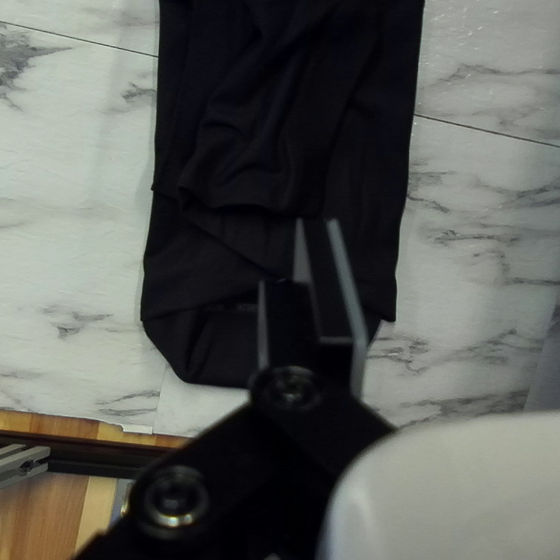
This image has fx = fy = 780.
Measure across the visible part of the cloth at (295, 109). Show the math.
Physical size ≈ 18.5 cm
Edge pixels: (157, 109), (413, 109)
Size in the image = 413 - 157 = 256 px
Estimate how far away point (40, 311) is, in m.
0.56
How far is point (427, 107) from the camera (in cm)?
57.8
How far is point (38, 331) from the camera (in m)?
0.56
